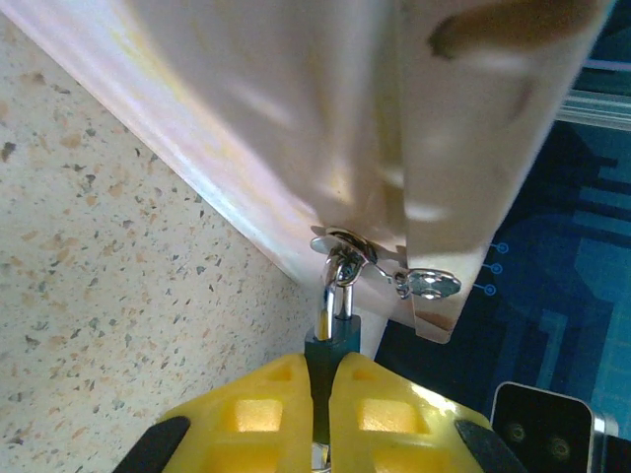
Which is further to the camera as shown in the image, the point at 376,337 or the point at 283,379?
the point at 376,337

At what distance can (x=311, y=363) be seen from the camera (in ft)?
0.29

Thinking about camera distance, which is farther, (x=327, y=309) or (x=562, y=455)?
(x=562, y=455)

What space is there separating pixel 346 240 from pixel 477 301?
590mm

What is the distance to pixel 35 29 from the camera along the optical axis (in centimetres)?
6.7

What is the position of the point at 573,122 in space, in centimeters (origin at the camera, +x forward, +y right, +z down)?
(65.3, 44.4, -19.5)

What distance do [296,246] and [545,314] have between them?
0.59 meters

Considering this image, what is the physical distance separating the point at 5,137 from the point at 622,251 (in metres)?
0.73

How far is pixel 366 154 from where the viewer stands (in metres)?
0.07

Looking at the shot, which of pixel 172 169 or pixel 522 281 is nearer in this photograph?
pixel 172 169

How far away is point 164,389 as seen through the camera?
0.448 feet

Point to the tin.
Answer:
(296, 118)

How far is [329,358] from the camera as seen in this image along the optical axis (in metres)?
0.09

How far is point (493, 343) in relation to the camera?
59.4 cm

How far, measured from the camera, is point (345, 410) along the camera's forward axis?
0.07m

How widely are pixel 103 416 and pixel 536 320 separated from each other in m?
0.63

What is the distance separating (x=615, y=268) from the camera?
577 millimetres

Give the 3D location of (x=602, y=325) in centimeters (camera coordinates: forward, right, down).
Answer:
(56.0, 42.4, 13.2)
